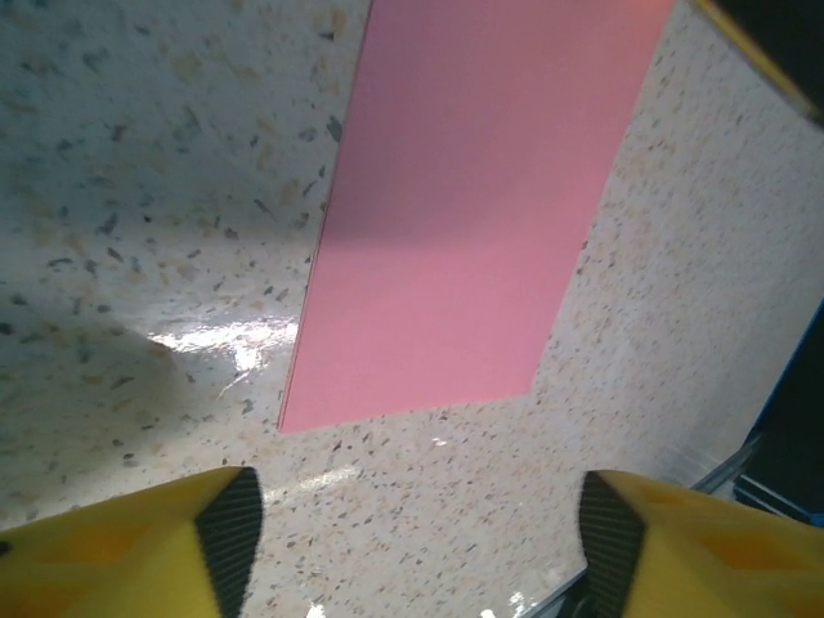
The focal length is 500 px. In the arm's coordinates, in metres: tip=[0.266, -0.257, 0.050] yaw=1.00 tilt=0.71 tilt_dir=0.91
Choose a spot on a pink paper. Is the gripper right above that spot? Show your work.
Pink paper: pixel (491, 108)
Where the gripper would land: (313, 389)
Offset right in the picture ≈ 0.053 m
Offset up in the picture ≈ 0.058 m
Picture right, in the arm's axes = (cos(yaw), sin(yaw)) = (cos(1.00), sin(1.00)) = (0.540, 0.841)
Picture up, in the arm's axes = (-sin(yaw), cos(yaw)) = (-0.841, 0.540)
Move = offset right × picture right + offset up × picture up = 0.053 × (0.540, 0.841) + 0.058 × (-0.841, 0.540) = (-0.020, 0.076) m
Target = tip + move = (0.266, -0.257) + (-0.020, 0.076) = (0.246, -0.181) m
Distance to move = √((-0.020)² + 0.076²) = 0.079 m
Lined up (within 0.02 m)? 0.079 ≥ 0.02, so no
